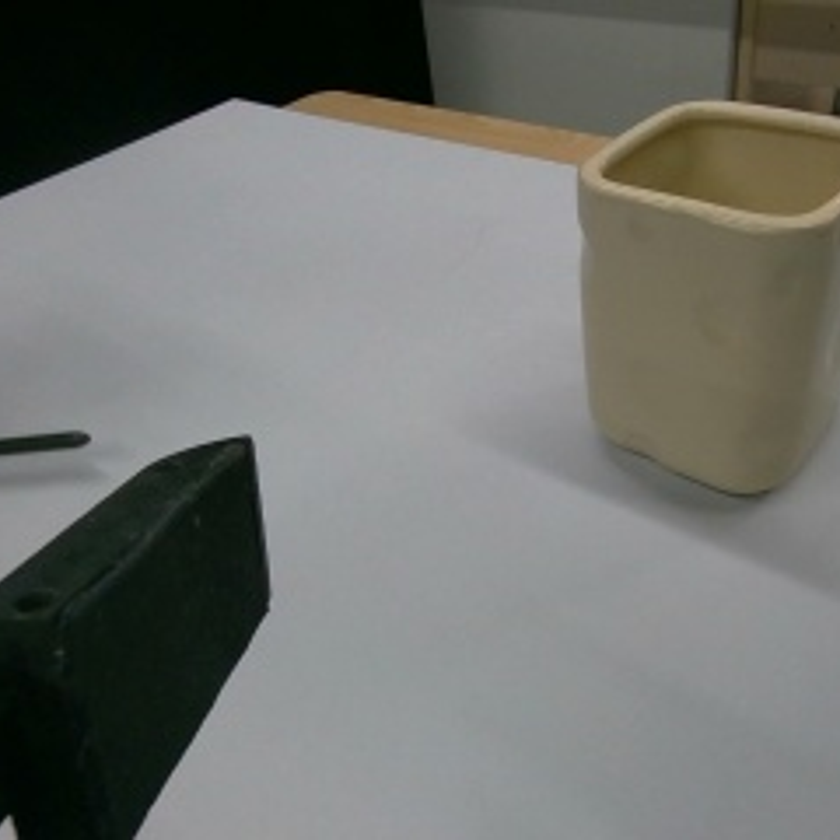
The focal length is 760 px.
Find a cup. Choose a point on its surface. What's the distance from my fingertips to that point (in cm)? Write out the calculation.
Where the fingertips would meet: pixel (593, 478), depth ≈ 11.2 cm
Cup: pixel (733, 155), depth ≈ 26.6 cm
Ahead = object depth − fingertip depth = 26.6 − 11.2 = 15.4 cm
Right of the fingertips ≈ 6.1 cm
Down from the fingertips ≈ -10.2 cm
Total distance = √(ahead² + right² + down²) = √(15.4² + 6.1² + (-10.2)²) = 19.5 cm
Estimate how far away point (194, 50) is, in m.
1.222
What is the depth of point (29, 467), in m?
0.312
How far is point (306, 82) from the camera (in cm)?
140.0
